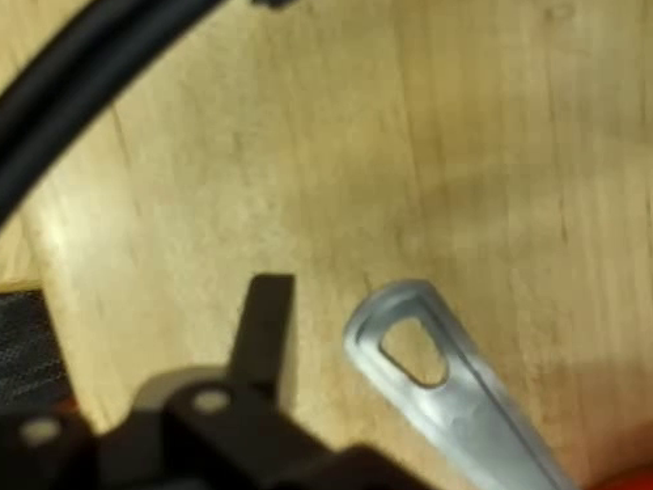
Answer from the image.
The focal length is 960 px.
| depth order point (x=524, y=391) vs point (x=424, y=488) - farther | point (x=524, y=391) |
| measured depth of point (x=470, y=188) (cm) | 20.0 |
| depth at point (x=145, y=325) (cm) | 20.7 |
